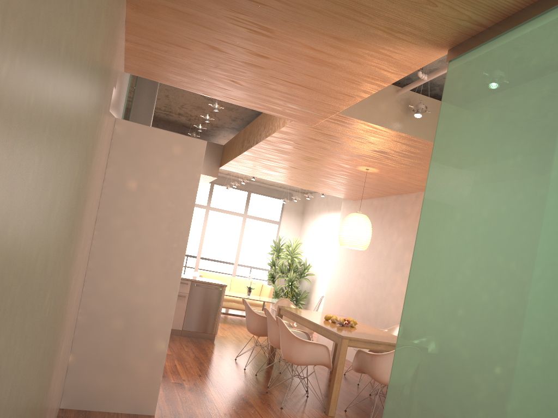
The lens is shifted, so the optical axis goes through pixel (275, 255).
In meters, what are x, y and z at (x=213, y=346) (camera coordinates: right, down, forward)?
(-0.91, 1.35, 7.12)

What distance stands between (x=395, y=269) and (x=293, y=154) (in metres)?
2.45

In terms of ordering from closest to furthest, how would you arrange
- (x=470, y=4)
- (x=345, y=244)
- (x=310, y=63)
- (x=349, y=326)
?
(x=470, y=4), (x=310, y=63), (x=349, y=326), (x=345, y=244)

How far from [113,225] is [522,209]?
2.93m

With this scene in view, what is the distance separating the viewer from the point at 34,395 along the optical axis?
1791mm

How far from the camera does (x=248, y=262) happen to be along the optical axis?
13001mm

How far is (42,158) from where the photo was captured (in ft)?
3.46

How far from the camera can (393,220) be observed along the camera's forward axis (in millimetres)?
7541

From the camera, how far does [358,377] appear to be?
269 inches

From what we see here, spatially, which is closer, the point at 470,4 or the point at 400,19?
the point at 470,4

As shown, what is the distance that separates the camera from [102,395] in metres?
3.77

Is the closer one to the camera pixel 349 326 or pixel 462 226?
pixel 462 226

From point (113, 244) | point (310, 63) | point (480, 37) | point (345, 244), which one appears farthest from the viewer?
point (345, 244)

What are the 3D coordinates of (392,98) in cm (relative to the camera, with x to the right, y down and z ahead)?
(106, -143, 437)

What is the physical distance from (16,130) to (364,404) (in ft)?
17.2

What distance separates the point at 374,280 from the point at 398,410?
5605 millimetres

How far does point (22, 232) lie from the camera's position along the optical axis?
991 mm

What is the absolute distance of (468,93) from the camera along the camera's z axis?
2196mm

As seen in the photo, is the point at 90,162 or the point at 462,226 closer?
the point at 462,226

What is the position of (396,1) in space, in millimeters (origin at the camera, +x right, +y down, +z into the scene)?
(524, -1095, 2073)

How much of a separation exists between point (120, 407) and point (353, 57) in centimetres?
307

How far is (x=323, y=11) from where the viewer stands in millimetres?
2259

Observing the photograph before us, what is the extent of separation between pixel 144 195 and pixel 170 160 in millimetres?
350
